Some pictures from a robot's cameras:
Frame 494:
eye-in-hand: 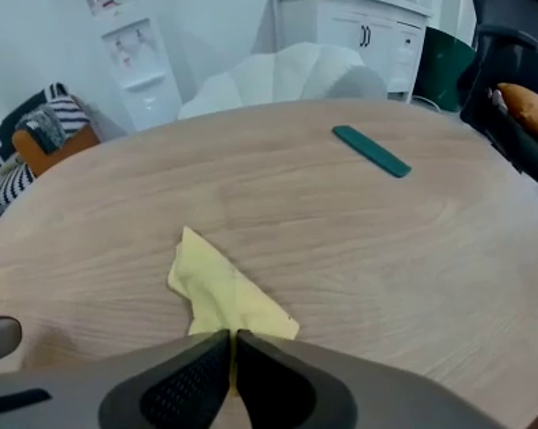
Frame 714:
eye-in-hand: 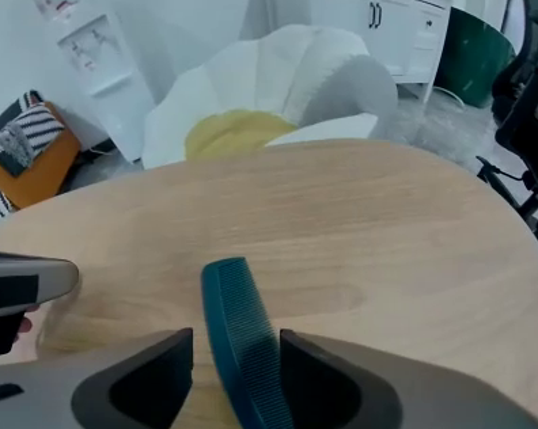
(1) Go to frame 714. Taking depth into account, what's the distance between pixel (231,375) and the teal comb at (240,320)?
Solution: 0.032m
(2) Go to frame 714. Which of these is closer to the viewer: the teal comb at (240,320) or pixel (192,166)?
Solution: the teal comb at (240,320)
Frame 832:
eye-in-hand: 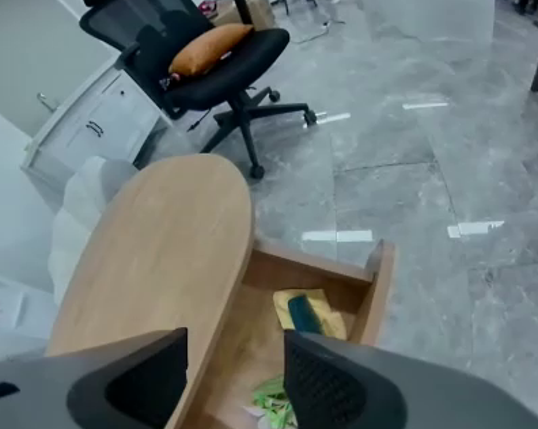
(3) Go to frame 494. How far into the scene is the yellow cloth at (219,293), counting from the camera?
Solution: 0.122m
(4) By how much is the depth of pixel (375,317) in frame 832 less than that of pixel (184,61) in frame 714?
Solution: 0.782m
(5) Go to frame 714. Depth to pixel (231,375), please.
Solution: 0.092m
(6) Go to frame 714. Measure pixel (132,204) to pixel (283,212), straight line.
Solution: 0.147m
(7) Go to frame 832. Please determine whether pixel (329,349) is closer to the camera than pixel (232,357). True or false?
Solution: true
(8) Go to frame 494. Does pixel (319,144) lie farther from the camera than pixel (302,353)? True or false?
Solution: true
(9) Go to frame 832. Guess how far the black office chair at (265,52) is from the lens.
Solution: 0.647m
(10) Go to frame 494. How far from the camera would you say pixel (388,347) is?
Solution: 0.107m
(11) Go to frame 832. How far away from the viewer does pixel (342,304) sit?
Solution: 0.281m
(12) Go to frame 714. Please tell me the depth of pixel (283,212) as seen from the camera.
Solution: 0.158m
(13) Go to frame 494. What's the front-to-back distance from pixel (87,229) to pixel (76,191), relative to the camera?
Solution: 0.049m
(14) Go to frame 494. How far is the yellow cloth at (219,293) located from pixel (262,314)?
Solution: 0.030m
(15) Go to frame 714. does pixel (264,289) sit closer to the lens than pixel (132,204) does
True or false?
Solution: true
